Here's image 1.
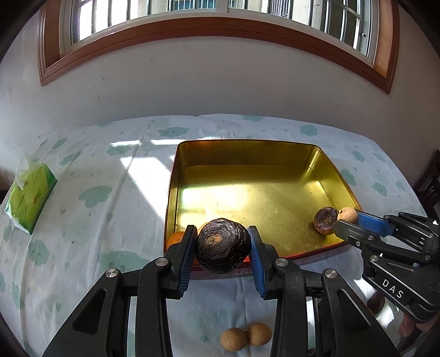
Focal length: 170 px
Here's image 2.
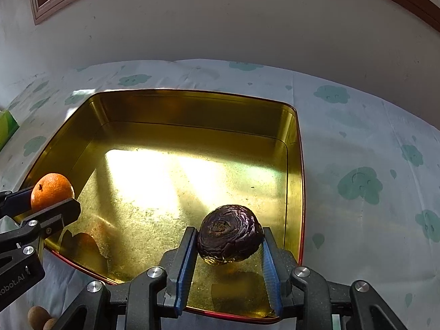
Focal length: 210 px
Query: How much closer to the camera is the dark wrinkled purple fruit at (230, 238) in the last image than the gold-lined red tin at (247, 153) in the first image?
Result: 16.5 cm
